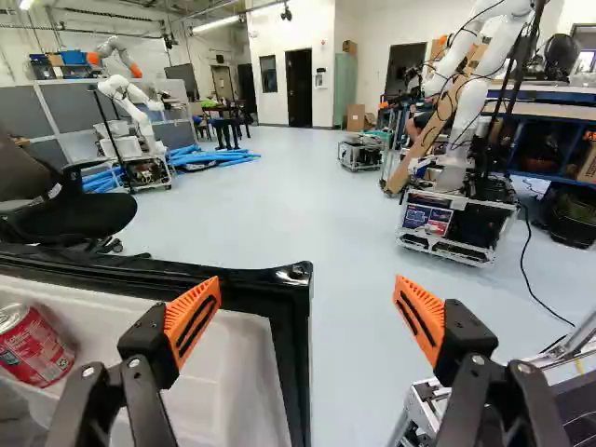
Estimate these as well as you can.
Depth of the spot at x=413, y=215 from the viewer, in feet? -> 4.6ft
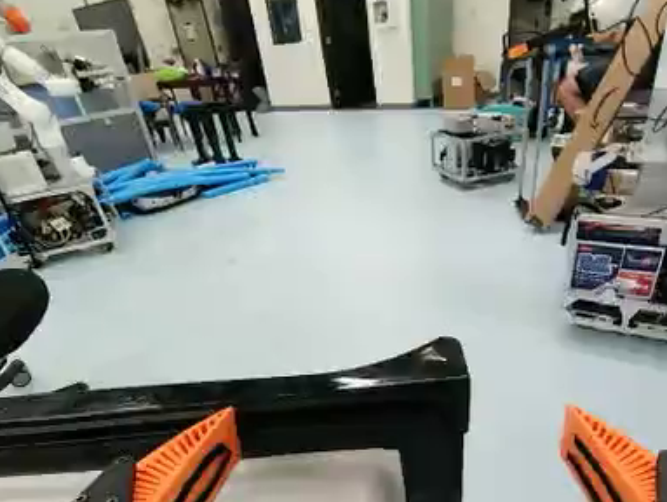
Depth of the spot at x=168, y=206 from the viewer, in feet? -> 11.9ft
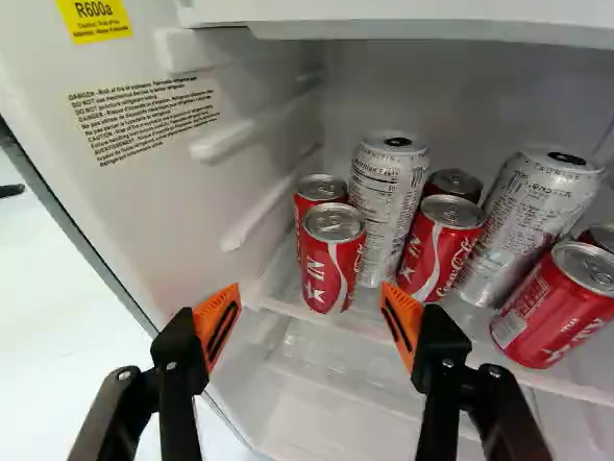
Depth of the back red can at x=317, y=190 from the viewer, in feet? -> 0.8ft
